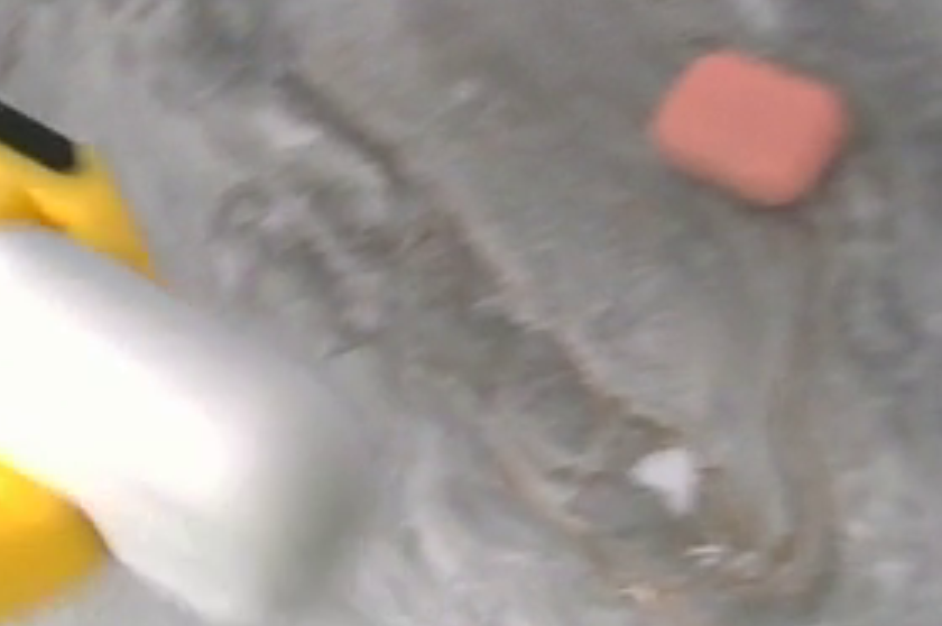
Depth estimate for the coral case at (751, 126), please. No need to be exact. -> 43cm
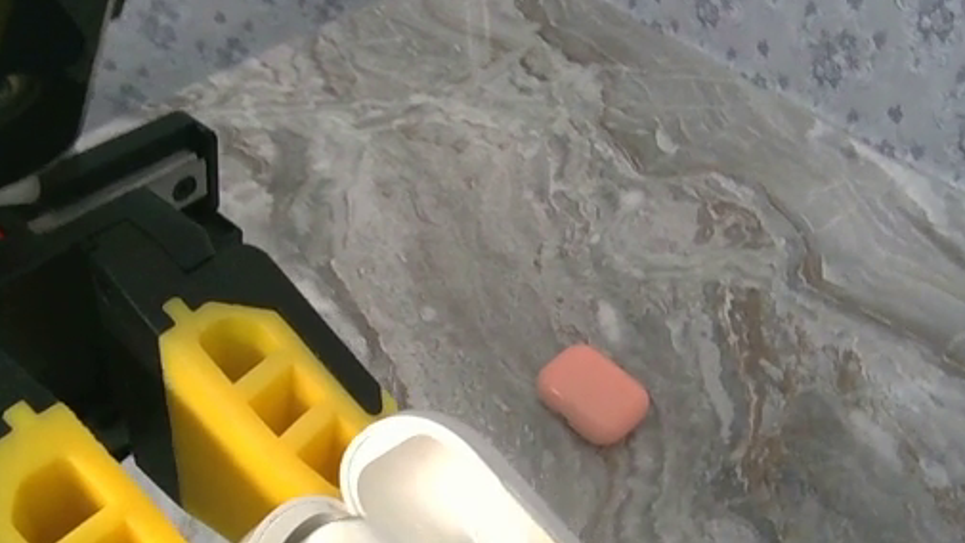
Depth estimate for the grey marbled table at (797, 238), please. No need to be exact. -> 49cm
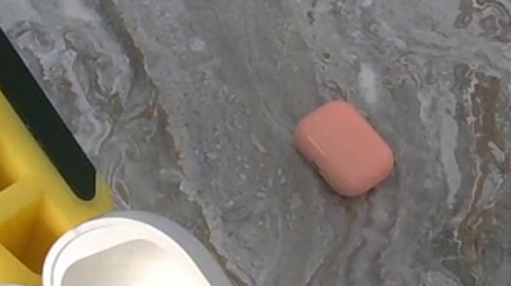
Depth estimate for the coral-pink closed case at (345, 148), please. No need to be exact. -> 39cm
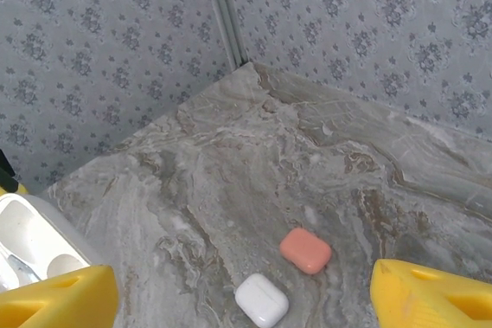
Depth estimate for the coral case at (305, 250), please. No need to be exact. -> 40cm
